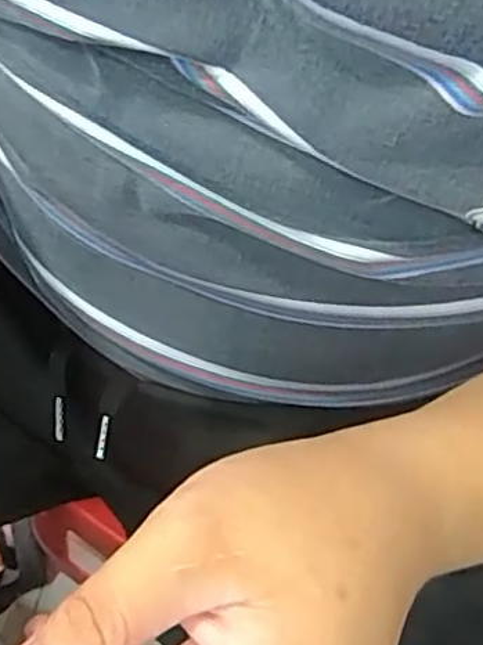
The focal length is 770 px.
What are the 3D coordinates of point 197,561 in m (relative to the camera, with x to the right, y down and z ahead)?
(-0.010, 0.056, 0.177)

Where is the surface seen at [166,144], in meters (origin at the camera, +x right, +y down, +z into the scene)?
(-0.027, -0.062, 0.280)

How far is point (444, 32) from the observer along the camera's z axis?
20.2 cm

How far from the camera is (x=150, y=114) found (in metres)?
0.279

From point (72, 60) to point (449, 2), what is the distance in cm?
14.0

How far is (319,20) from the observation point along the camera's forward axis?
22.1cm

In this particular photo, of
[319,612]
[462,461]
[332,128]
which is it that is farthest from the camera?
[332,128]

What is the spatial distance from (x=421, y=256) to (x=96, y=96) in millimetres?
127

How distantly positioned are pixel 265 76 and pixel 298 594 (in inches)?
6.31

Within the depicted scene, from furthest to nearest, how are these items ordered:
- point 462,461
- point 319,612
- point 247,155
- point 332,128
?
point 247,155 > point 332,128 > point 462,461 > point 319,612

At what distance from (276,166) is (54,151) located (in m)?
0.090

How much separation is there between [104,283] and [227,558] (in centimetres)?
17.7

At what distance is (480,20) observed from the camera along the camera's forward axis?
0.196 metres

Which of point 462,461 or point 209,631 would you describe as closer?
point 209,631

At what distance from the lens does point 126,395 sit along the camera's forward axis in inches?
13.86

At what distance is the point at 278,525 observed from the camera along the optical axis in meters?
0.181

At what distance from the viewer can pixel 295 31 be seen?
24.1 cm

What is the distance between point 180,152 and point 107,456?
0.143 metres

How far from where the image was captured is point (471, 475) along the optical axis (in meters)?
0.215

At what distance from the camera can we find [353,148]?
24.0 centimetres

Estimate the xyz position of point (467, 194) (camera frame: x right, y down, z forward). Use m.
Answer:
(0.065, -0.036, 0.235)

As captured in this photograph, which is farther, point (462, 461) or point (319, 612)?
point (462, 461)
